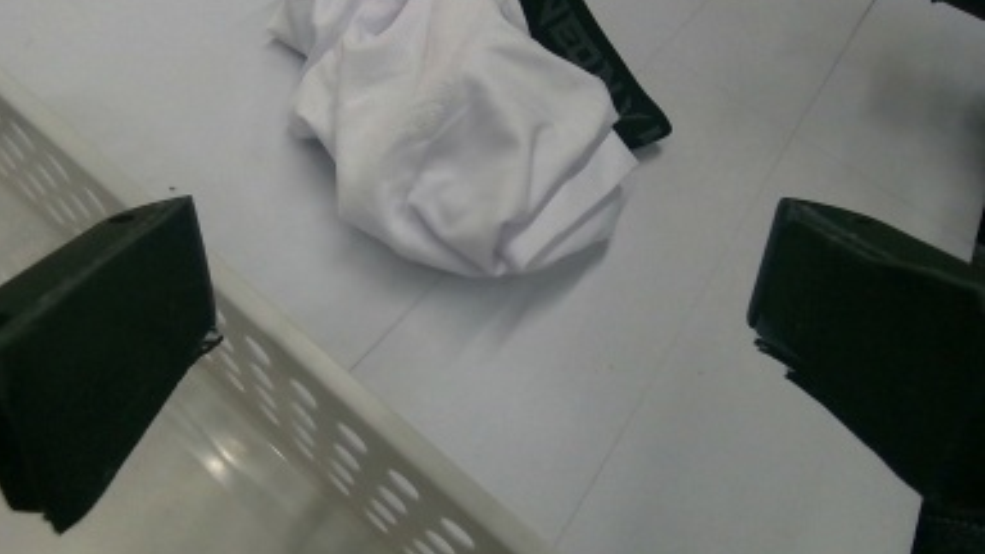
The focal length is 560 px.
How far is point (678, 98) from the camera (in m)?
0.321
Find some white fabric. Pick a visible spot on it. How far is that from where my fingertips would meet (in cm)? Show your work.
Where the fingertips would meet: at (465, 245), depth ≈ 10.8 cm
White fabric: at (457, 121), depth ≈ 20.8 cm
Forward = object depth - fingertip depth = 20.8 - 10.8 = 10.0 cm
Right of the fingertips ≈ 0.1 cm
Down from the fingertips ≈ -5.1 cm
Straight-line distance = √(forward² + right² + down²) = √(10.0² + 0.1² + (-5.1)²) = 11.2 cm
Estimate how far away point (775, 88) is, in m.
0.343
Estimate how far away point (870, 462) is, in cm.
22.3
